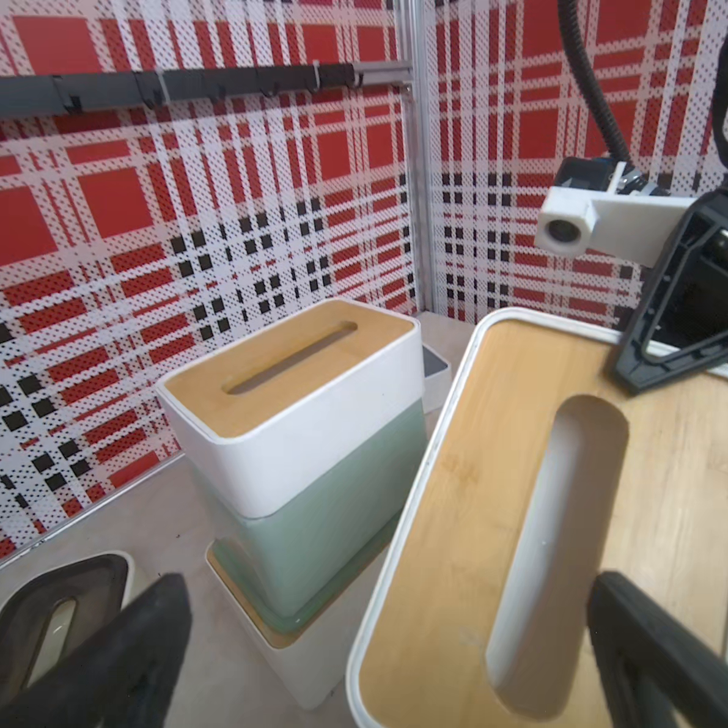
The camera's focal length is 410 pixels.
The depth at the bottom box near (296, 667) is 306 mm.
Looking through the wrist camera, the vertical separation between the gripper's forward line and the bottom box near (296, 667) is 239 mm down.
The bottom box near (296, 667) is positioned to the gripper's left.
